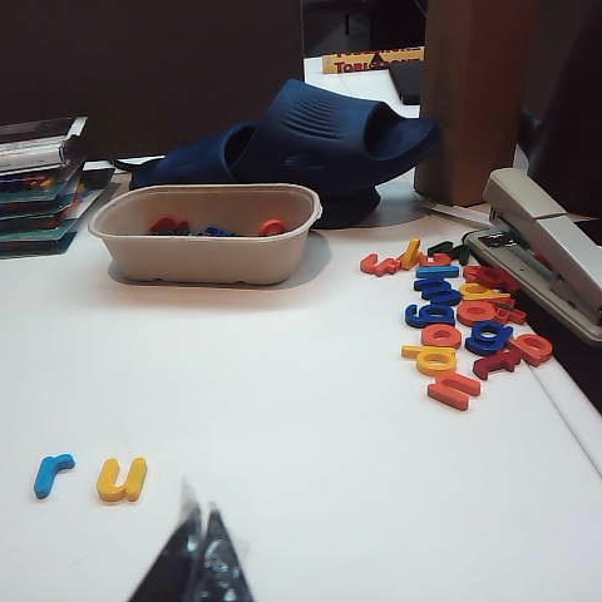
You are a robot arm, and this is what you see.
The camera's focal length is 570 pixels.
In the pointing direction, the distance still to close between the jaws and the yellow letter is 14.2 centimetres.
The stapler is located 35.2 centimetres from the end effector's fingertips.
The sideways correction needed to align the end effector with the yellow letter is 6.3 centimetres left.
